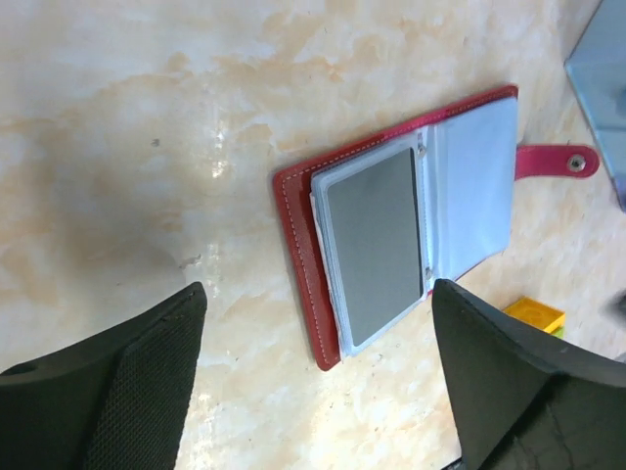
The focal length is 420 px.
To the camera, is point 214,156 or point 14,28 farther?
point 214,156

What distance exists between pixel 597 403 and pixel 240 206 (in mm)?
128

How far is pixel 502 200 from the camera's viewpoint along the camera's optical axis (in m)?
0.246

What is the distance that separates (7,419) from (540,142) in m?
0.304

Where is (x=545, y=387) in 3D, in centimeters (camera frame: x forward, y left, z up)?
(7.4, -4.2, -2.7)

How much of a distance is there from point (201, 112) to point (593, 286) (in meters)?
0.431

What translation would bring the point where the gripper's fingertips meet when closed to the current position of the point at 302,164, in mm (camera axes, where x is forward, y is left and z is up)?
(22, 7, 48)

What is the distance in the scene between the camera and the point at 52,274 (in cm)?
13.2

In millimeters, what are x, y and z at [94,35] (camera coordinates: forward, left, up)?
(120, 62, 56)

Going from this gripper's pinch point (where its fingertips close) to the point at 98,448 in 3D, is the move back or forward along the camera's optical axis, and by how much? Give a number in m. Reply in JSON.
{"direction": "back", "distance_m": 0.073}

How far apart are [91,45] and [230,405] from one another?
0.489 ft

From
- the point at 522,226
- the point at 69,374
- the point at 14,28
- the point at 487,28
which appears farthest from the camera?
the point at 522,226

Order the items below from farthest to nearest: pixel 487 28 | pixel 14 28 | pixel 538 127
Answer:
1. pixel 538 127
2. pixel 487 28
3. pixel 14 28

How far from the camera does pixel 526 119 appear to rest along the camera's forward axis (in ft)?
0.848

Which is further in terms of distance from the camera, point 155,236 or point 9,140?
point 155,236

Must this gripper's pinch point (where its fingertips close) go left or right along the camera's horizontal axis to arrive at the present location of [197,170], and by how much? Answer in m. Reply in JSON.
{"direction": "left", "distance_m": 0.044}

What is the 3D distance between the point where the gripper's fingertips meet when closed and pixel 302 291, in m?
0.037

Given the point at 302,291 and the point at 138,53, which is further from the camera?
the point at 302,291

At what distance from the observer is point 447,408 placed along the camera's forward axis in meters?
0.311

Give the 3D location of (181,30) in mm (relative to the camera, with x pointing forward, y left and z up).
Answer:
(133, 41, 64)

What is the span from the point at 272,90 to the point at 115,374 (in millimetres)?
111

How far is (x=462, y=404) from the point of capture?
11.7 cm

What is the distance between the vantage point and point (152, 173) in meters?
0.140

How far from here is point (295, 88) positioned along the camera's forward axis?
16.1 centimetres

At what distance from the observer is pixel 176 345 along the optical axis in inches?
4.62

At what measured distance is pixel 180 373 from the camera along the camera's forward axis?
0.394 feet

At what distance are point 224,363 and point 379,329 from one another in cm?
8.0
